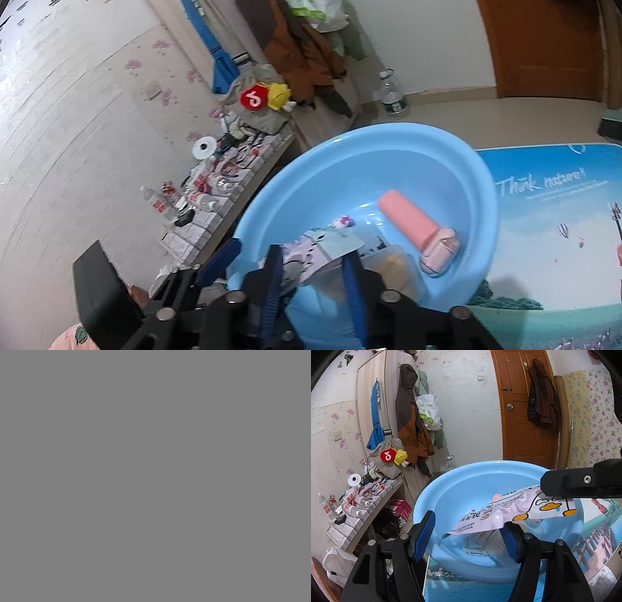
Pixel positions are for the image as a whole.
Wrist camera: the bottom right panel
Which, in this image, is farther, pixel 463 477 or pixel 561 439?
pixel 561 439

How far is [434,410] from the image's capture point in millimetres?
921

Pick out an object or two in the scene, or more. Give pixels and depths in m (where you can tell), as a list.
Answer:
- blue basin (446, 497): 0.223 m
- pale pink snack packet (507, 513)
- cluttered shelf (359, 497)

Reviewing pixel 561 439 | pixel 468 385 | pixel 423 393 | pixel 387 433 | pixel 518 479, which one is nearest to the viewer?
pixel 518 479

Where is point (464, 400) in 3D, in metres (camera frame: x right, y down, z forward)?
(-0.026, -0.979, 1.226)

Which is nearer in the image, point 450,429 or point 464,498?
point 464,498

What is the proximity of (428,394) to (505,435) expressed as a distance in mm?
1043

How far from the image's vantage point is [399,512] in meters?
0.864

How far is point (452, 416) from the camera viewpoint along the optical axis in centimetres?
133.4

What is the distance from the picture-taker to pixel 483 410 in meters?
1.274

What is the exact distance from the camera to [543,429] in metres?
1.296

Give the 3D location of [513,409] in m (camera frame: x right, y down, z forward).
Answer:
(0.601, -0.903, 1.226)

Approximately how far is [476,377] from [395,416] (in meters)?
1.068

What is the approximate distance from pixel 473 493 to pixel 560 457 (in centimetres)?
180.3

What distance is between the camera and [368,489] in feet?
2.166

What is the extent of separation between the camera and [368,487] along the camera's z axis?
66.5cm

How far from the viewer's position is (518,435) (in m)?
1.388

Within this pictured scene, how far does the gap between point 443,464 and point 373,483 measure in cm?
105.6
